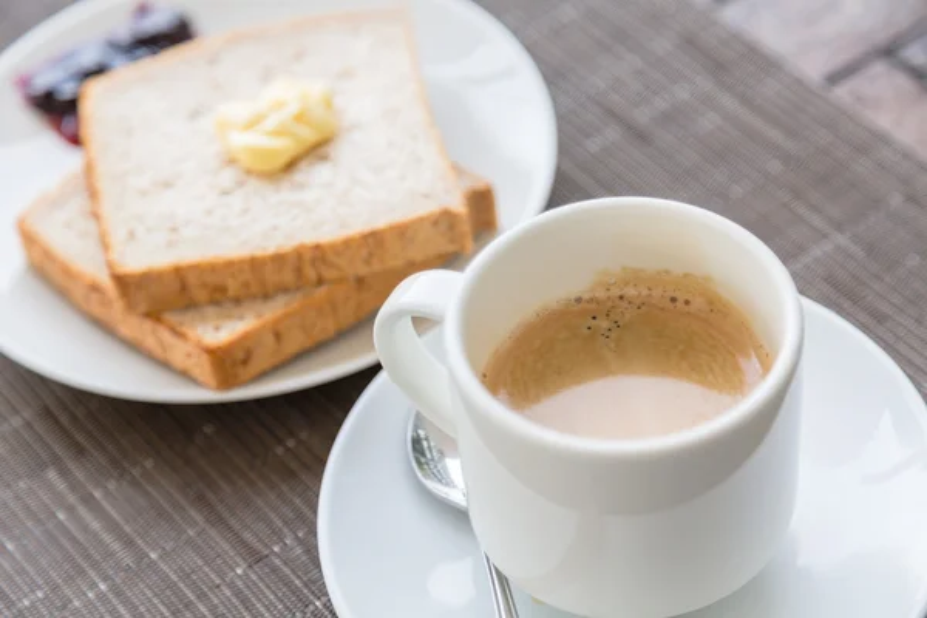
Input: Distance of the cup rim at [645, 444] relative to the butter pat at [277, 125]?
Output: ~8.7 inches
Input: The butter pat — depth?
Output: ~21.9 inches
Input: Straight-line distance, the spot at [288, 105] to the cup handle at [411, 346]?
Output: ~6.3 inches
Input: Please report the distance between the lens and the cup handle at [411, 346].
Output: ~16.7 inches
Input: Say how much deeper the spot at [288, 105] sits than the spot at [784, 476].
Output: ~6.5 inches
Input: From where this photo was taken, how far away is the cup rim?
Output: ~14.6 inches
